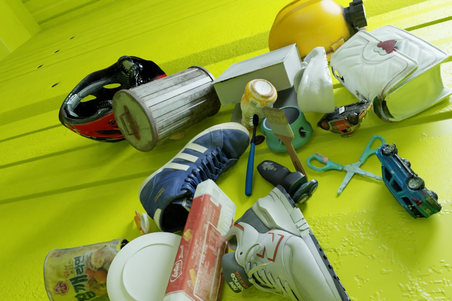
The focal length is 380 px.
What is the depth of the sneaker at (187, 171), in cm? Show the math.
Opposite edges: (239, 124), (157, 227)
Real size parallel to the image plane ≈ 22.4 cm
Size in the image = √((239 - 157)² + (227 - 124)²) = 132 px
Distance = focal length × real size / size in the image = 380 × 22.4 / 132 = 64.5 cm
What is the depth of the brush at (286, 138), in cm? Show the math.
Opposite edges: (272, 107), (307, 179)
Real size parallel to the image plane ≈ 12.1 cm
Size in the image = √((307 - 272)² + (179 - 107)²) = 80 px
Distance = focal length × real size / size in the image = 380 × 12.1 / 80 = 57.5 cm
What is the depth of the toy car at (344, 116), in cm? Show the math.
Opposite edges: (317, 125), (372, 103)
Real size parallel to the image plane ≈ 10.1 cm
Size in the image = √((372 - 317)² + (125 - 103)²) = 59 px
Distance = focal length × real size / size in the image = 380 × 10.1 / 59 = 65.1 cm
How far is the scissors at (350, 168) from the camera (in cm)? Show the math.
Opposite edges: (306, 164), (385, 140)
Real size parallel to the image plane ≈ 13.1 cm
Size in the image = √((385 - 306)² + (164 - 140)²) = 83 px
Distance = focal length × real size / size in the image = 380 × 13.1 / 83 = 60.0 cm
